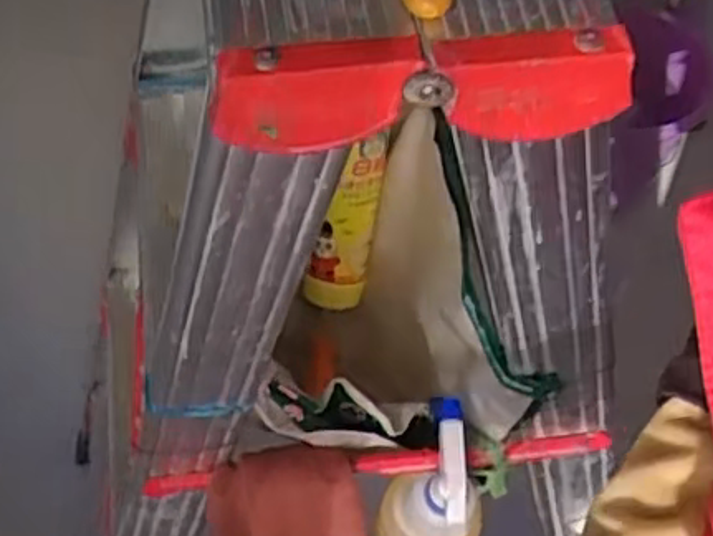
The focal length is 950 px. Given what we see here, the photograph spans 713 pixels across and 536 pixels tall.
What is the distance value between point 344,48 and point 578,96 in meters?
0.097

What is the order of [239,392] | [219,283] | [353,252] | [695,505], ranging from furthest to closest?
[353,252]
[239,392]
[219,283]
[695,505]

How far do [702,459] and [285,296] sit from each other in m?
0.230

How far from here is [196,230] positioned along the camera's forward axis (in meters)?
0.458

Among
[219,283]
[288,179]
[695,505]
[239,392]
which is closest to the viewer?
[695,505]

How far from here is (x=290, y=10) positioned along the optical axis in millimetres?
396

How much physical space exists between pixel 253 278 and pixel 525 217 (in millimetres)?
144

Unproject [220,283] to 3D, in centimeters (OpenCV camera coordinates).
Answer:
(-7.1, 0.8, 49.6)

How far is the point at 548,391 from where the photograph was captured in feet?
2.051

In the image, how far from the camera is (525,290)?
55.0 cm

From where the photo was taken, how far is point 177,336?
525 millimetres

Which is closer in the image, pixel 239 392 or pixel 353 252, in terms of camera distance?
pixel 239 392

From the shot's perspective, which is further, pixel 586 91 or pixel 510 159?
pixel 510 159

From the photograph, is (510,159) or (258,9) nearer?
(258,9)

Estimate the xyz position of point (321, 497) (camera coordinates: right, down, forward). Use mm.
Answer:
(-25, 167, 687)

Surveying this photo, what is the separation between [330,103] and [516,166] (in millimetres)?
111

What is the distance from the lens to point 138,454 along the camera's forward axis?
0.650 metres

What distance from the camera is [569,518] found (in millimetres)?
878

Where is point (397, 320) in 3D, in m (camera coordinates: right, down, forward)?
(0.039, 0.050, 0.912)

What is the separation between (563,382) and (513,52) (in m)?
0.302

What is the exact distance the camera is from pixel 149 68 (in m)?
0.796

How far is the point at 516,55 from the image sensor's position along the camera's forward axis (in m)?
0.381

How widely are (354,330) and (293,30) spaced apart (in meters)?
0.532
